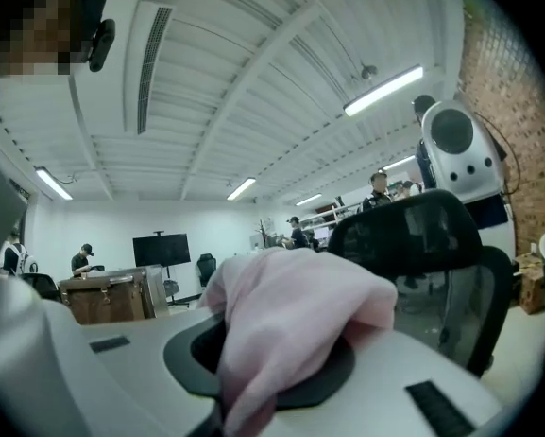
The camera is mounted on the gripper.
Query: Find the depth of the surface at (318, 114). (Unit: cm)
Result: 202
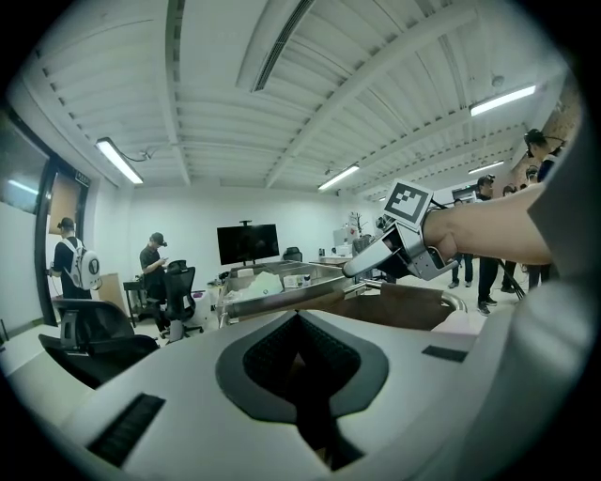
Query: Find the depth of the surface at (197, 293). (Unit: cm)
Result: 217
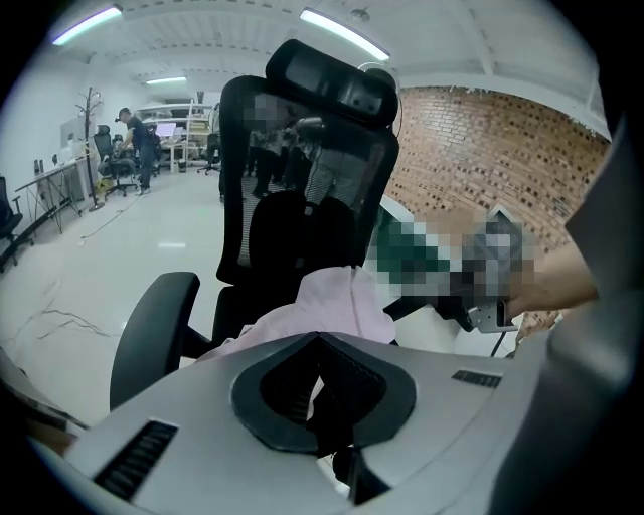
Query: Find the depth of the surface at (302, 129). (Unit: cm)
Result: 31
